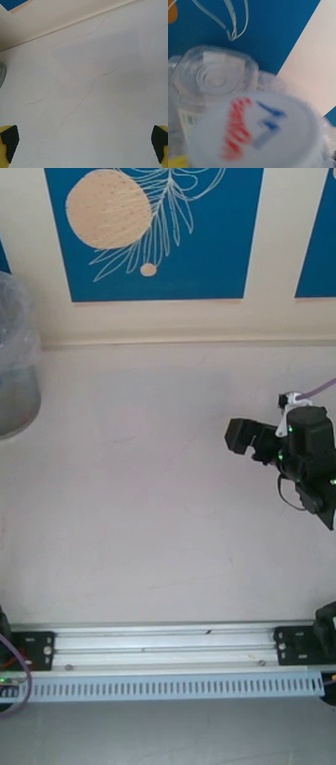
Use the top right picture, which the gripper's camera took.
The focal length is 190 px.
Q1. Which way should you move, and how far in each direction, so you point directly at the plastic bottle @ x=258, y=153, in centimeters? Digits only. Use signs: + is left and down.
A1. 0.5, -1.8

